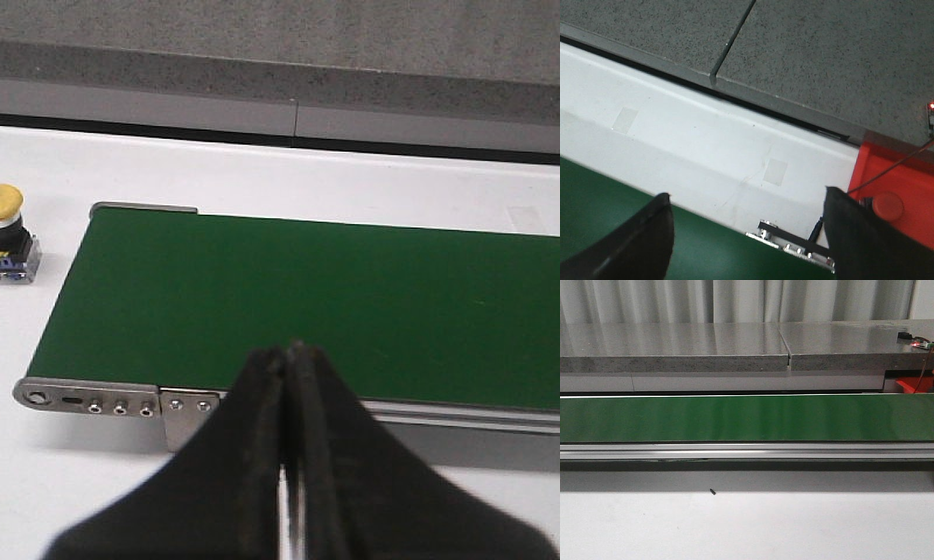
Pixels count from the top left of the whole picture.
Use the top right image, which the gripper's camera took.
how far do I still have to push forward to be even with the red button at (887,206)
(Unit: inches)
Approx. 8.4in.
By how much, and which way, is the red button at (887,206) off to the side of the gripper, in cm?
Right 17.5cm.
